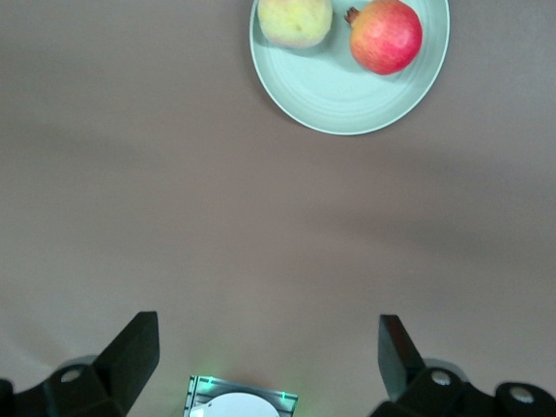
Left or right: which direction should I push the red fruit seen at (387, 30) to widen its gap from the photo's centre line? -> right
To drag the red fruit seen at (387, 30) toward the centre of the photo, which way should it be pulled, right or left? -> left
